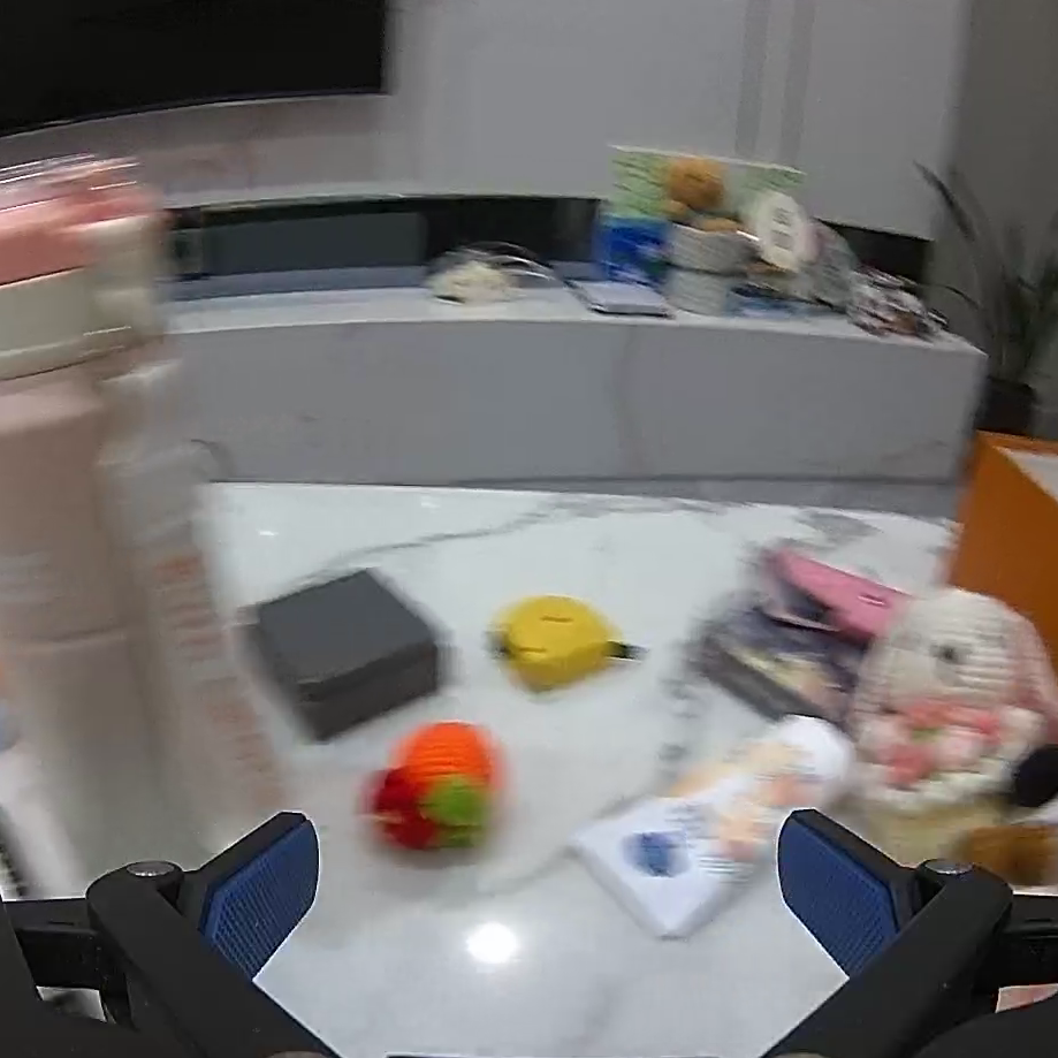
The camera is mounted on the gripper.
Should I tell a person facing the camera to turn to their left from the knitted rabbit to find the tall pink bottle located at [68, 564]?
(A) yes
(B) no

B

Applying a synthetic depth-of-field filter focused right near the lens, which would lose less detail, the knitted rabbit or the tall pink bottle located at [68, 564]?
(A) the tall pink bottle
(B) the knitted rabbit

A

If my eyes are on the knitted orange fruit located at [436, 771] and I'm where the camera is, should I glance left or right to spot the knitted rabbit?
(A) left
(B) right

B

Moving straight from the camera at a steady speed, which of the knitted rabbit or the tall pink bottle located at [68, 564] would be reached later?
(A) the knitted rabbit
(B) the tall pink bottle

A

